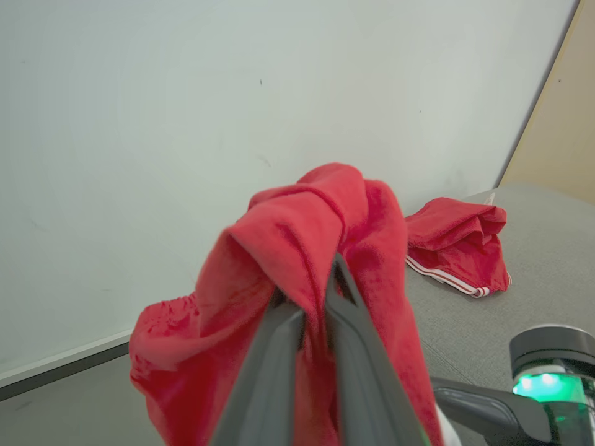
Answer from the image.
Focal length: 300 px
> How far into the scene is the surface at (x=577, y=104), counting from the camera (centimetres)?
118.8 centimetres
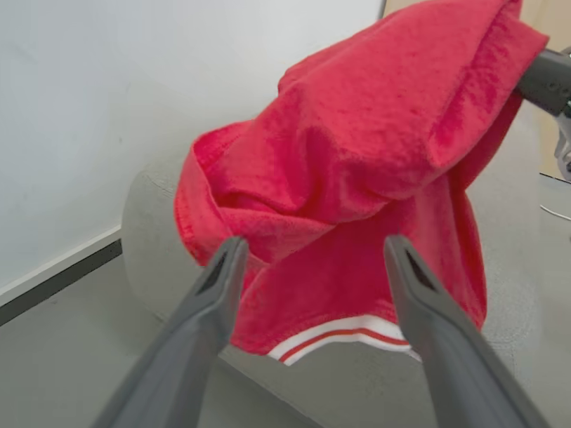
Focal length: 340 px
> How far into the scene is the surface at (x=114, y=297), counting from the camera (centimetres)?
70.7 centimetres
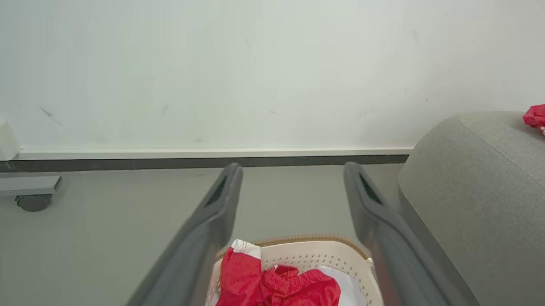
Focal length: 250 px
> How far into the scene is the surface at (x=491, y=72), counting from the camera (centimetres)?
73.4 centimetres
